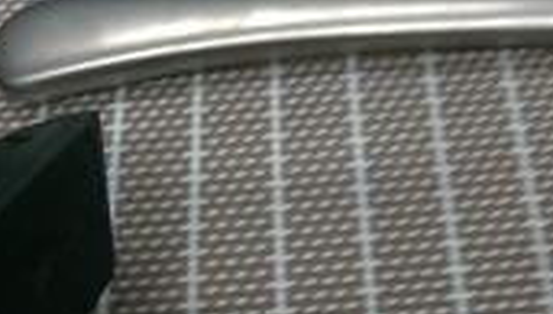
How far is the point at column 118, row 250 from me, looking through this camera?
[A] 2.7 in
[B] 4.4 in
=> B
Depth to the striped placemat at column 399, row 273, please.
[A] 4.1 in
[B] 2.8 in
[C] 6.0 in
[D] 1.9 in
=> A
From the camera's point of view, is the point at column 522, row 14 more than 2 in away?
[A] No
[B] Yes
=> B
The striped placemat at column 399, row 273 to the point at column 118, row 250, how far?
[A] 1.7 in
[B] 1.1 in
=> A
Does the point at column 522, row 205 sit beyond the 7.6 in mark from the camera?
[A] No
[B] Yes
=> A
